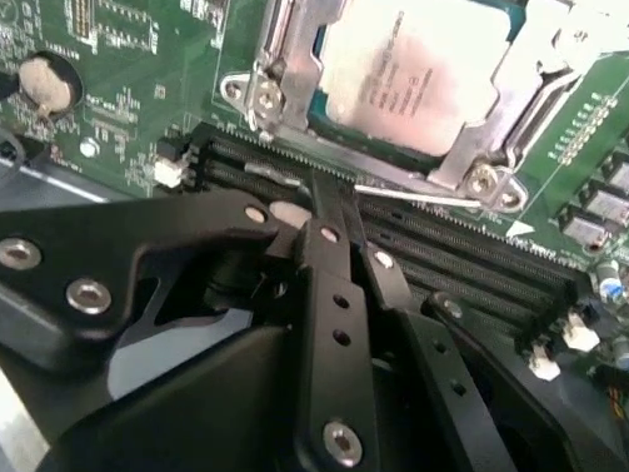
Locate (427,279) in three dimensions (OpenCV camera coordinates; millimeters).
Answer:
(42, 16, 188)

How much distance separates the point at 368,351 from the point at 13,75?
0.170m

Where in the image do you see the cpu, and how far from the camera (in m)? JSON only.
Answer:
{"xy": [417, 64], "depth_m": 0.131}

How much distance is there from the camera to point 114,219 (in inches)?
3.53

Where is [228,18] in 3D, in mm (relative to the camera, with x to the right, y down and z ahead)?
(-26, -65, 144)

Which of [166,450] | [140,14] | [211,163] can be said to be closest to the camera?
[166,450]

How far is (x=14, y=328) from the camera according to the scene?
67 millimetres

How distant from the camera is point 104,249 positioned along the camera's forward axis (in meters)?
0.082

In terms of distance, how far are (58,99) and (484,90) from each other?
143mm

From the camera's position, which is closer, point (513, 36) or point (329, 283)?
point (329, 283)

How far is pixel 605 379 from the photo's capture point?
0.655 ft

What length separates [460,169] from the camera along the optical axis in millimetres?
150

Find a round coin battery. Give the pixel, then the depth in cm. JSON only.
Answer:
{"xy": [46, 83], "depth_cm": 16.8}

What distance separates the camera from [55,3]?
154mm

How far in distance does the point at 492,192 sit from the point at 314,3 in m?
0.076

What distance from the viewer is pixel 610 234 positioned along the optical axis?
160 mm

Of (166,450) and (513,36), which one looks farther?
(513,36)

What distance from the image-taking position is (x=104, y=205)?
3.59 inches
